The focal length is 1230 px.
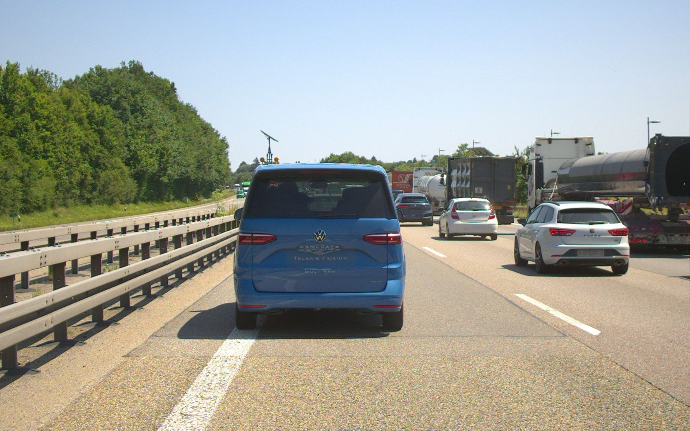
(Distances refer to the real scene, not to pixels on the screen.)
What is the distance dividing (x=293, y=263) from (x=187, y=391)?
3515 millimetres

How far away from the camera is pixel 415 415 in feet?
27.9

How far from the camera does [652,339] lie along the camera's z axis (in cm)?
1306

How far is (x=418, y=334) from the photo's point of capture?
44.2 ft

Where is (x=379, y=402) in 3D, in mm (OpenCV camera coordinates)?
(270, 1403, 9090)

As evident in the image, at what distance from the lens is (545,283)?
21.3 metres

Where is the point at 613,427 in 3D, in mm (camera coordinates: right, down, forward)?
(1798, 1428, 8177)

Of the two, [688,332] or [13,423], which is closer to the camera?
[13,423]

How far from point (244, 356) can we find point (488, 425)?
389 centimetres

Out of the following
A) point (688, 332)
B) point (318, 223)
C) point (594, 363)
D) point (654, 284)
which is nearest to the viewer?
point (594, 363)

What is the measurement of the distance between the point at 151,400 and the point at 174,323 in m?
5.55

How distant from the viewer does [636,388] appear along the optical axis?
986 cm

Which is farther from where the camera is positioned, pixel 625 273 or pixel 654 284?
pixel 625 273

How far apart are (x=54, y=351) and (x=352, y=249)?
3172 millimetres

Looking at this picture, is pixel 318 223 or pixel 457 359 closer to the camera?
pixel 457 359

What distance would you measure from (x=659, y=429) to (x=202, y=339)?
5981mm

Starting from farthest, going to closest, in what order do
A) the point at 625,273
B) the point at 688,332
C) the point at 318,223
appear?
the point at 625,273 → the point at 688,332 → the point at 318,223

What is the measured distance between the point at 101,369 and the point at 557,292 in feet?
34.1

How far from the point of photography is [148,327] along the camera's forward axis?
46.4 feet

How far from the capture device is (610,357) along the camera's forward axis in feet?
38.2

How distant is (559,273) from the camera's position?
23.7 metres

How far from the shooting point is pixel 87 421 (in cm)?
829

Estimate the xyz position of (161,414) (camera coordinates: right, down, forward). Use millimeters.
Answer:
(-1263, 1407, 8582)
